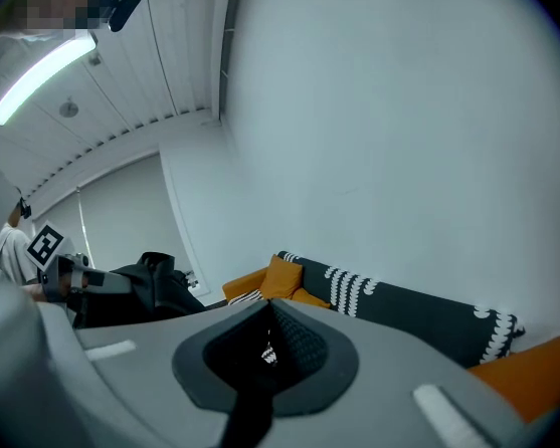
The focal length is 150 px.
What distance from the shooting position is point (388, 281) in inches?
18.57

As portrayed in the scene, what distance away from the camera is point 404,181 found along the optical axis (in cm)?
35.4

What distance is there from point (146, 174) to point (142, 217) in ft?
2.052

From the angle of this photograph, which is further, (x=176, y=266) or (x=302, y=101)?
(x=176, y=266)

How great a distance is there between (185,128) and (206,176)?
0.811 metres

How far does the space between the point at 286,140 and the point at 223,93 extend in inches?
65.53

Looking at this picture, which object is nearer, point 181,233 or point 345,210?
point 345,210

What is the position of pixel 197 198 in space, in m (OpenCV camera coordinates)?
(-1.052, -0.333, 1.781)

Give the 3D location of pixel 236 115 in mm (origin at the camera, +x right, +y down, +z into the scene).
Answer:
(-454, -1183, 1405)

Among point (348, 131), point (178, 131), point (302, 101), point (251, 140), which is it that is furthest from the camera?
point (178, 131)

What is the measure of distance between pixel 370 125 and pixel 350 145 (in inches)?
4.00

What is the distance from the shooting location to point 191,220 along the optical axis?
1749mm

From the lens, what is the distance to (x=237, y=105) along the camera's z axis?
1290 millimetres

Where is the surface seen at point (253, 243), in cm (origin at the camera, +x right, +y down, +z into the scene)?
(-35.0, 26.3, 200.2)

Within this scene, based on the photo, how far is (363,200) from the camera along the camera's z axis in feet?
1.660

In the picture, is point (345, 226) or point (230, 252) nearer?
point (345, 226)

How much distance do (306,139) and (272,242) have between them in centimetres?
107.5

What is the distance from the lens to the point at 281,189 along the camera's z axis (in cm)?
105.7

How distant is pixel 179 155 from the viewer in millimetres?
1700

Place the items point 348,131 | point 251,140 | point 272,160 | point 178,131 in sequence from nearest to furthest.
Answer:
point 348,131
point 272,160
point 251,140
point 178,131

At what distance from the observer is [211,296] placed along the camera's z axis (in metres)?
1.790

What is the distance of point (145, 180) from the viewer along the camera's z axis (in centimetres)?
166.7

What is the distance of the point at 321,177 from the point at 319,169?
38 mm
